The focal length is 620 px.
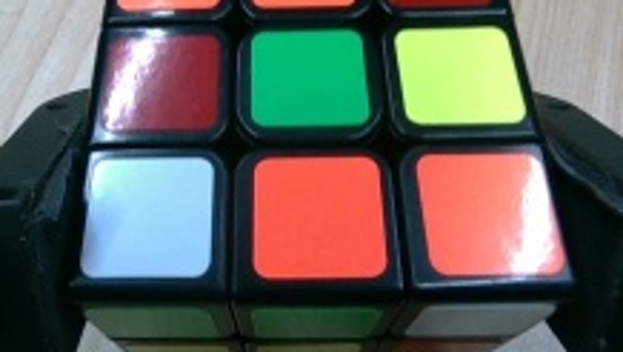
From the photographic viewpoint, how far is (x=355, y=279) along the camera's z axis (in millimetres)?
72

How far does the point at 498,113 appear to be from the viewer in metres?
0.083

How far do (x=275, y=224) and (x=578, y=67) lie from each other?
10.6cm

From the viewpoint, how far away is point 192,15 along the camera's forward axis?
0.286 feet

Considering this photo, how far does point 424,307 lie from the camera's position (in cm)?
7.4

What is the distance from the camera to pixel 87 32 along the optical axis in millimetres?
151

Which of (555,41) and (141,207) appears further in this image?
(555,41)

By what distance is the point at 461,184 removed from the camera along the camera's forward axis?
7.9 cm

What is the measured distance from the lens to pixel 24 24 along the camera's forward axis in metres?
0.152

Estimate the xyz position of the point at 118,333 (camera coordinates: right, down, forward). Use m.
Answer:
(-0.025, 0.020, 0.080)

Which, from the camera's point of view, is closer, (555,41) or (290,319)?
(290,319)

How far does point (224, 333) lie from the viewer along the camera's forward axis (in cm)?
8.0

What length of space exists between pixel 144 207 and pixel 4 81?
3.59 inches

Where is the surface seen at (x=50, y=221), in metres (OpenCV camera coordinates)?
(-0.031, 0.005, 0.071)

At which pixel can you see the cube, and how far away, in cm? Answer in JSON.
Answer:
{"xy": [315, 150], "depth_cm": 8.0}

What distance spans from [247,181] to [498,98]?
35 mm

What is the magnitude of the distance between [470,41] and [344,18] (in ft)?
0.058
